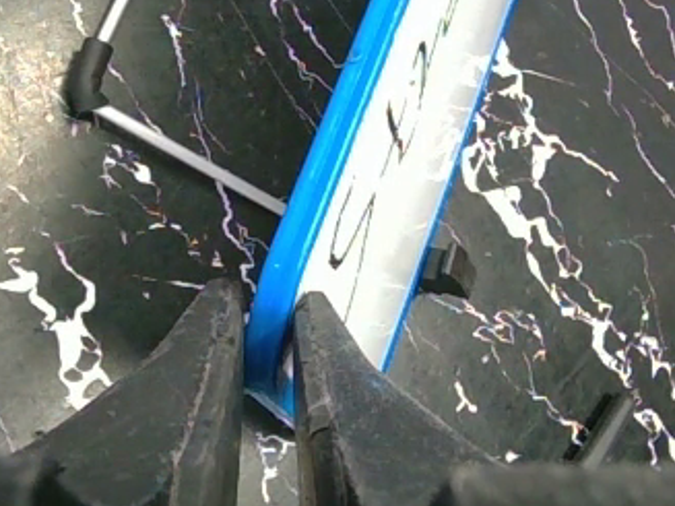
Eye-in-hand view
pixel [515, 331]-pixel [79, 364] closer to camera = pixel [79, 364]
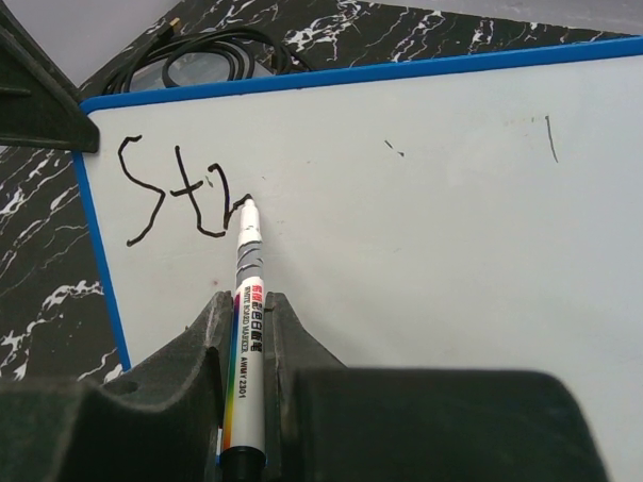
pixel [26, 458]-pixel [637, 38] closer to camera = pixel [26, 458]
